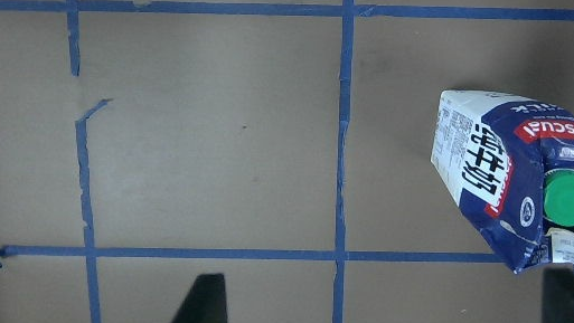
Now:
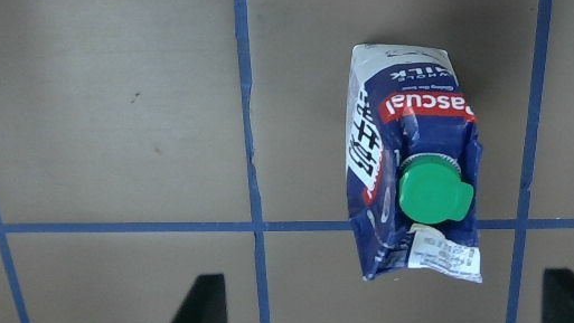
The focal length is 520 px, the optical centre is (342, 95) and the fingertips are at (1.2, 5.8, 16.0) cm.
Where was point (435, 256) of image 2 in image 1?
out of view
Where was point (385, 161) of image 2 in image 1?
[514, 179]
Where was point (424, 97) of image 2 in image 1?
[555, 124]
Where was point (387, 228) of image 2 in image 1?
[535, 229]
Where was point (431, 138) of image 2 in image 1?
[565, 156]
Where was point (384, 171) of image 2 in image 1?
[513, 188]
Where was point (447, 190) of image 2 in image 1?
out of view
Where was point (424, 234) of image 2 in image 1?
[559, 236]
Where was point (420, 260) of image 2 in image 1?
[562, 256]
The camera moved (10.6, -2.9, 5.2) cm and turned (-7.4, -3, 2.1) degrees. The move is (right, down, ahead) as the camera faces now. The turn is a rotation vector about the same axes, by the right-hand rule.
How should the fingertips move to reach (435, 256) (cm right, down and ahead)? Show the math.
Match in image 1: out of view, so can't triangulate
Depth by eye ≈ 24.7 cm
Right of the camera = (x - centre x) · depth / focal length = (435 - 342) · 24.7 / 520 = 4.4 cm
Down from the camera = (y - centre y) · depth / focal length = (256 - 95) · 24.7 / 520 = 7.6 cm
From the fingertips = (right, down, depth) - fingertips = (4.4, 7.6, 24.7) - (1.2, 5.8, 16.0) = (3.2, 1.8, 8.7) cm
Would closing now pinch that exact spot? no
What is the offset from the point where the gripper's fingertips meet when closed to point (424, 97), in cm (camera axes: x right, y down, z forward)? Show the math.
Match in image 1: (555, 124)
Lens distortion: small
With the camera's turn undone = (555, 124) rotated by (7.4, 3, -2.1) degrees = (588, 48)
Parallax in x = 588 - 424 = 164 px
Pixels from centre = 588 - 342 = 246 px
Depth = (focal length · move right - pixels from centre · move ahead) / parallax = (520 · 10.6 - 246 · 5.2) / 164 = (5512 - 1279.2) / 164 = 4232.8 / 164 = 25.8 cm
Right of the camera = (x - centre x) · depth / focal length = (424 - 342) · 25.8 / 520 = 4.1 cm
Down from the camera = (y - centre y) · depth / focal length = (97 - 95) · 25.8 / 520 = 0.1 cm
From the fingertips = (right, down, depth) - fingertips = (4.1, 0.1, 25.8) - (1.2, 5.8, 16.0) = (2.9, -5.7, 9.8) cm
Would closing now pinch that exact spot? no
